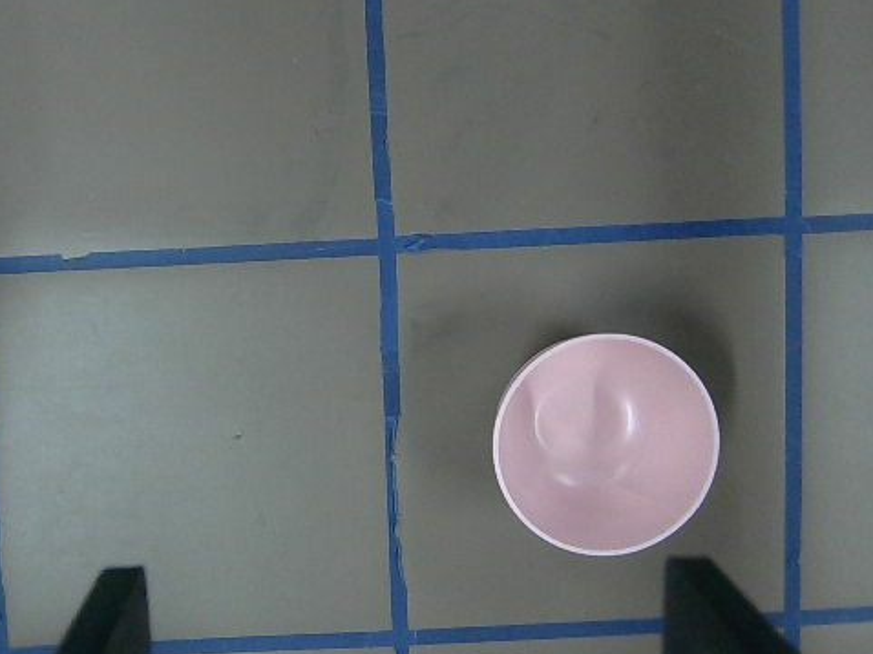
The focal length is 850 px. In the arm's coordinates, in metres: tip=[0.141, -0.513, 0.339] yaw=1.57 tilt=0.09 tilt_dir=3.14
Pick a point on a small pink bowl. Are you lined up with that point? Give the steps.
Small pink bowl: at (609, 430)
Going straight down, the gripper lands at: (364, 363)
Error right in the picture ≈ 0.143 m
Error up in the picture ≈ -0.042 m
Picture right, in the arm's axes = (cos(yaw), sin(yaw)) = (cos(1.57), sin(1.57)) = (0.001, 1.000)
Picture up, in the arm's axes = (-sin(yaw), cos(yaw)) = (-1.000, 0.001)
Move = error right × picture right + error up × picture up = 0.143 × (0.001, 1.000) + (-0.042) × (-1.000, 0.001) = (0.042, 0.143) m
New position = tip + move = (0.141, -0.513) + (0.042, 0.143) = (0.183, -0.370) m
Length of the move = √(0.042² + 0.143²) = 0.149 m
Lined up (within 0.02 m)? 0.149 ≥ 0.02, so no
